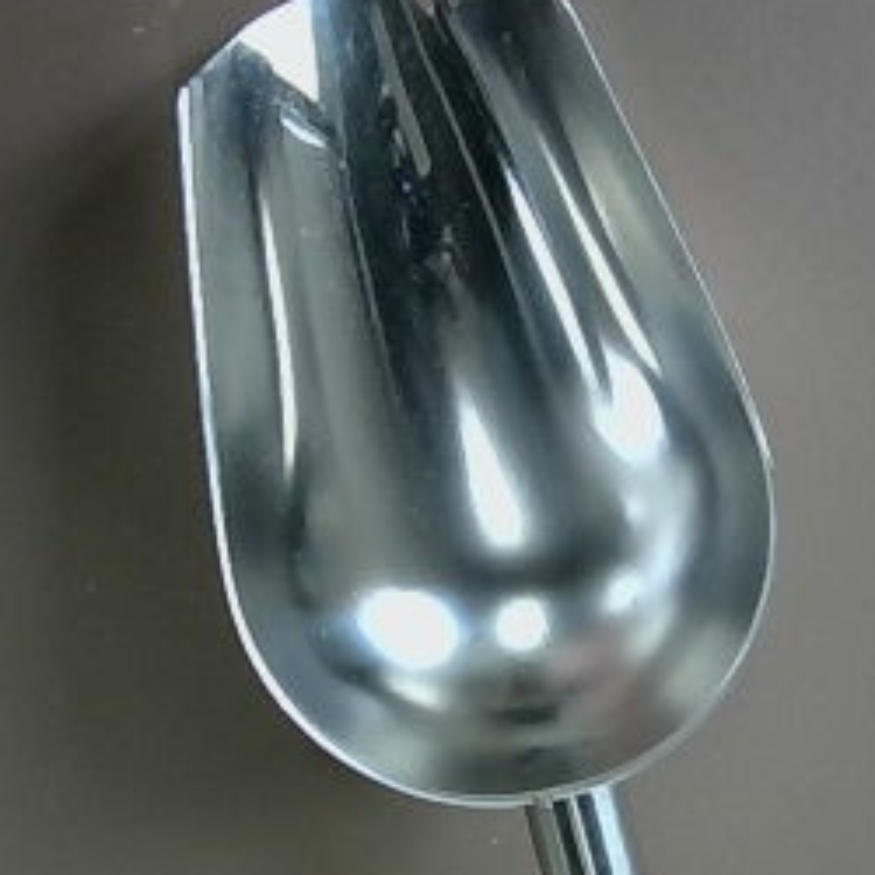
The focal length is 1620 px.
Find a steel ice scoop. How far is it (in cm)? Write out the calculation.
Pixel: (477, 467)
Endpoints: (245, 647), (766, 586)
Size in the image = √((766 − 245)² + (647 − 586)²) = 525 px
Real size ≈ 9.2 cm
Depth = focal length × real size / size in the image = 1620 × 9.2 / 525 = 28.4 cm
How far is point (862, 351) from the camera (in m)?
0.32
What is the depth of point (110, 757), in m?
0.33
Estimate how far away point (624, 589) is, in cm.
30.2
